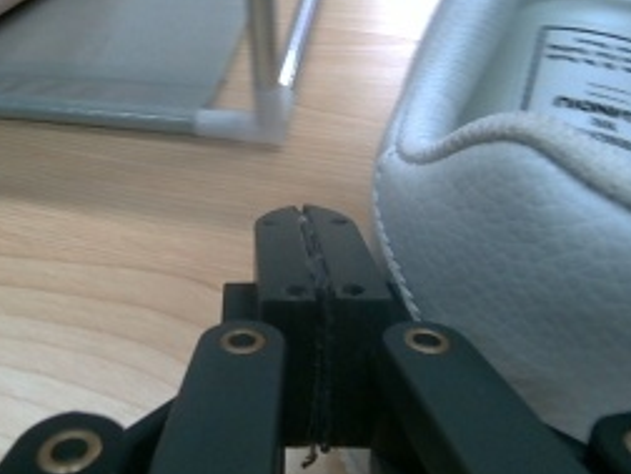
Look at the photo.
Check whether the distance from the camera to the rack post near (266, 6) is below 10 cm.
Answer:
No.
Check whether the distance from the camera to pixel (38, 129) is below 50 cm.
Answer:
Yes.
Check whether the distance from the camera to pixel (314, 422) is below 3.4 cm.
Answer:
No.
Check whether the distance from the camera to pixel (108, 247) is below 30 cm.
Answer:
Yes.
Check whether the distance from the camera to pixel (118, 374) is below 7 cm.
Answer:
No.
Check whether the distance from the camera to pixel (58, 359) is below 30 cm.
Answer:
Yes.
